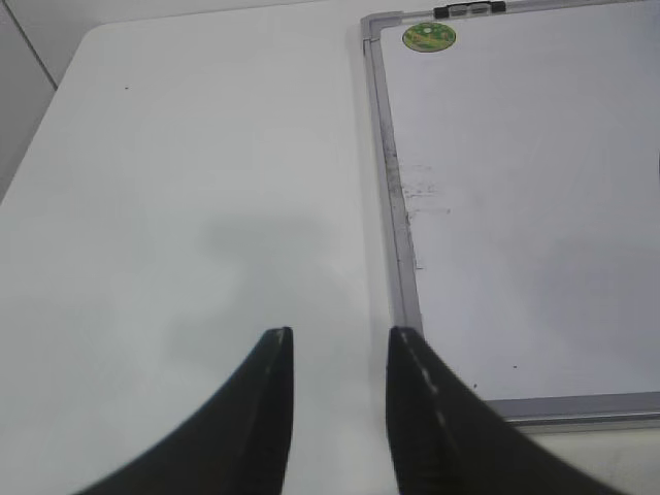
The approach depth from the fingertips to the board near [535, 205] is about 10.8 in.
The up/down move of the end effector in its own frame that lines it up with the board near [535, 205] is 1.9 in down.
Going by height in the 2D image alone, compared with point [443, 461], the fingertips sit higher.
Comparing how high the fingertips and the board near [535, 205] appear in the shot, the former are lower.
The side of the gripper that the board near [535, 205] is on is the right.
